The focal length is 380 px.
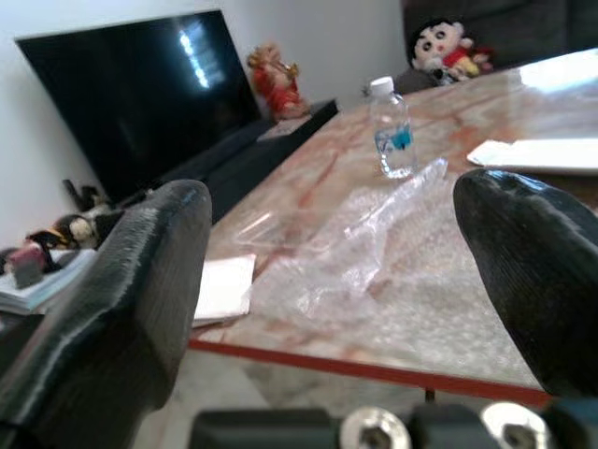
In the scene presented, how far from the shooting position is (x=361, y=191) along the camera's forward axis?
54.0 cm

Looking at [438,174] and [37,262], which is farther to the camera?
[37,262]

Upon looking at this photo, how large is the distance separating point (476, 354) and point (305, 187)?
43.0 centimetres

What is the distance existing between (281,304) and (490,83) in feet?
2.439

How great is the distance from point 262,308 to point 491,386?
205 mm

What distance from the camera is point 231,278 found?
419 mm

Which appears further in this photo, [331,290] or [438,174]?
[438,174]

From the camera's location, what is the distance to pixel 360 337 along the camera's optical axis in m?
0.293

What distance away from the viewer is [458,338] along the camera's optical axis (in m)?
0.262

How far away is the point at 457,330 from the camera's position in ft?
0.877

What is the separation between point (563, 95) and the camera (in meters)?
0.611

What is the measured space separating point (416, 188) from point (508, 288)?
355 mm

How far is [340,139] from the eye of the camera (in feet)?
2.704

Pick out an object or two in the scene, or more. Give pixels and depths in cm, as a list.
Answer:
- plastic wrap [363,243]: 38.0 cm

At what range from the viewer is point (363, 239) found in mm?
384

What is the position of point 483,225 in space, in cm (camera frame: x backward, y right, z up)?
(-8.4, 4.2, -0.1)

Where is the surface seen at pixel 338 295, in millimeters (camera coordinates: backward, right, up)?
(-341, 38, -67)

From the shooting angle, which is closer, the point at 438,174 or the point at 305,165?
the point at 438,174
